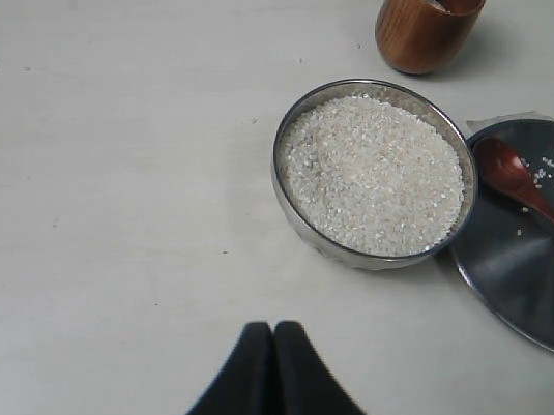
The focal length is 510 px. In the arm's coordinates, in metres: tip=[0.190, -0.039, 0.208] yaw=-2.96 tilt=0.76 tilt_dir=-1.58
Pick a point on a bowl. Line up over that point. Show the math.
Bowl: at (294, 221)
Spot straight below the gripper: (205, 407)
Gap right in the image ~ 0.048 m
Gap up in the image ~ 0.111 m
Image right, in the arm's axes = (cos(yaw), sin(yaw)) = (cos(-2.96), sin(-2.96)) = (-0.984, -0.181)
Image up, in the arm's axes = (-sin(yaw), cos(yaw)) = (0.181, -0.984)
Move = gap right * image right + gap up * image up = 0.048 * (-0.984, -0.181) + 0.111 * (0.181, -0.984) = (-0.027, -0.118) m
Target = tip + move = (0.190, -0.039) + (-0.027, -0.118) = (0.163, -0.157) m
Length of the move = sqrt((-0.027)**2 + (-0.118)**2) = 0.121 m
Already lined up (within 0.02 m)? 0.121 >= 0.02, so no
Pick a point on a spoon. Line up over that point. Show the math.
Spoon: at (529, 196)
Spot straight below the gripper: (205, 407)
Gap right in the image ~ 0.242 m
Gap up in the image ~ 0.158 m
Image right, in the arm's axes = (cos(yaw), sin(yaw)) = (cos(-2.96), sin(-2.96)) = (-0.984, -0.181)
Image up, in the arm's axes = (-sin(yaw), cos(yaw)) = (0.181, -0.984)
Move = gap right * image right + gap up * image up = 0.242 * (-0.984, -0.181) + 0.158 * (0.181, -0.984) = (-0.210, -0.199) m
Target = tip + move = (0.190, -0.039) + (-0.210, -0.199) = (-0.020, -0.238) m
Length of the move = sqrt((-0.210)**2 + (-0.199)**2) = 0.289 m
Already lined up (within 0.02 m)? 0.289 >= 0.02, so no
